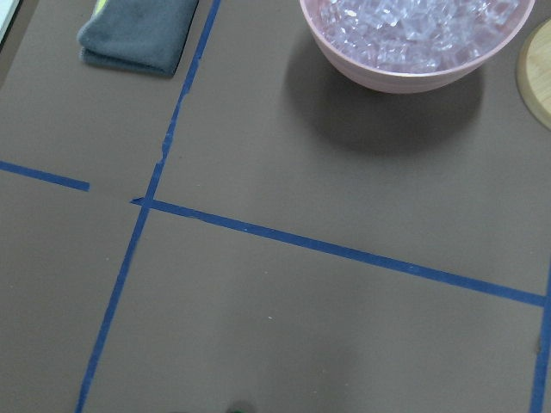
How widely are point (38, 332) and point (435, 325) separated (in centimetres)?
39.3

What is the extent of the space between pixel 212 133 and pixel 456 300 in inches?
11.61

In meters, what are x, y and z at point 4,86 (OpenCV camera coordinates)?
(-0.332, -0.145, 0.484)

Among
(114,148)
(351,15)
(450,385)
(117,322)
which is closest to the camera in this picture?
(450,385)

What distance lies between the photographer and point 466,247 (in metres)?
0.373

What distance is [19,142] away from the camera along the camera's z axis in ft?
1.519

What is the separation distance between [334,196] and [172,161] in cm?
17.8

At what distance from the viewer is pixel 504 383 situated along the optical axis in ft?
1.128

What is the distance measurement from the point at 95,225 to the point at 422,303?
1.119 feet

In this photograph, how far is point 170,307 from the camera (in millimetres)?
397

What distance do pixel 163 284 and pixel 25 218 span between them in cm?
18.0

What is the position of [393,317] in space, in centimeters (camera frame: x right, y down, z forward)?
(10.8, 10.3, 36.7)

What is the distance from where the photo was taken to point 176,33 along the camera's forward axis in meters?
0.455

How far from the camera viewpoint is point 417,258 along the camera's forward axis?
0.376 meters

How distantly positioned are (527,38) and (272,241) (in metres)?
0.335

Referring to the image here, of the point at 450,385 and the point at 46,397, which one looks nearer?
the point at 450,385

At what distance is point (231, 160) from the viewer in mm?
423

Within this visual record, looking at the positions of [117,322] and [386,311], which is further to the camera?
[117,322]

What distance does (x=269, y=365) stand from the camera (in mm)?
372

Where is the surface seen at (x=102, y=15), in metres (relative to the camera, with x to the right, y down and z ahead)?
(-0.205, -0.223, 0.466)

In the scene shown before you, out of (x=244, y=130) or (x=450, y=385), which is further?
(x=244, y=130)

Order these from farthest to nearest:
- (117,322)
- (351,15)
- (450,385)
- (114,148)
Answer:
1. (114,148)
2. (117,322)
3. (351,15)
4. (450,385)

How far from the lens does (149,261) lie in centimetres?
41.0
